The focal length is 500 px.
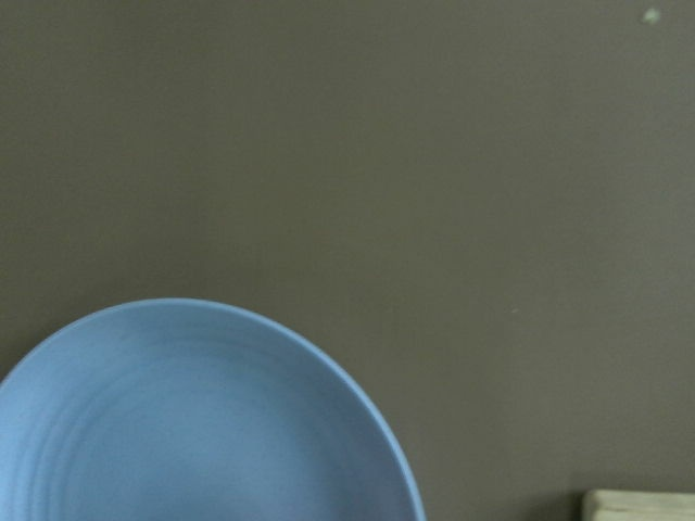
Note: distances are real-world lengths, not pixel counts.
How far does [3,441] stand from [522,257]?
260 millimetres

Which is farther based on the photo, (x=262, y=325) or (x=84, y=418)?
(x=84, y=418)

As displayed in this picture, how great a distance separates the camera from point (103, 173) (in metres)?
0.26

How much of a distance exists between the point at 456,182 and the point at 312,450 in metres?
0.14

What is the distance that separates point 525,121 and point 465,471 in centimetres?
16.0

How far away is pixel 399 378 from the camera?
0.23 metres

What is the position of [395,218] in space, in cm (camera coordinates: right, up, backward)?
(2.2, 1.9, -23.3)

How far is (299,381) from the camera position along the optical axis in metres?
0.23

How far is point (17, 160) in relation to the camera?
0.865ft

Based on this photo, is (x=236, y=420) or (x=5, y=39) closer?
(x=236, y=420)

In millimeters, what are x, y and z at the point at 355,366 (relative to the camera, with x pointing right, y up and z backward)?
(3, -50, -235)

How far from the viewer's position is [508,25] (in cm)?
22.5

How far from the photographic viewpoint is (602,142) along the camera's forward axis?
0.22 metres

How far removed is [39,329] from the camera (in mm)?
261

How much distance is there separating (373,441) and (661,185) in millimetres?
167

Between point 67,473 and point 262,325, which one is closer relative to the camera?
point 262,325

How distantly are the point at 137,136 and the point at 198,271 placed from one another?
0.08 meters

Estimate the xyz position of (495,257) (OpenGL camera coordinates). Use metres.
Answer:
(0.066, 0.000, -0.226)

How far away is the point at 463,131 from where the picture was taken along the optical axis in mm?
229

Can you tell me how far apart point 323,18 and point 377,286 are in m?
0.13

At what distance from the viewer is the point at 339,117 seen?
0.24 m
